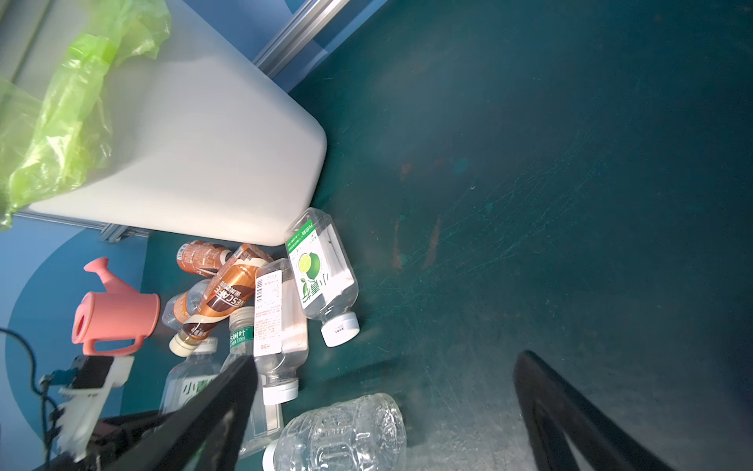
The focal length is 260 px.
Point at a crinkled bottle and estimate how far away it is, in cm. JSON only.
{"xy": [342, 432], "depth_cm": 22.7}
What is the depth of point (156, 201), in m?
0.247
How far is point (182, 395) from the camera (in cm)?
34.7
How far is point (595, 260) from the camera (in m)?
0.206
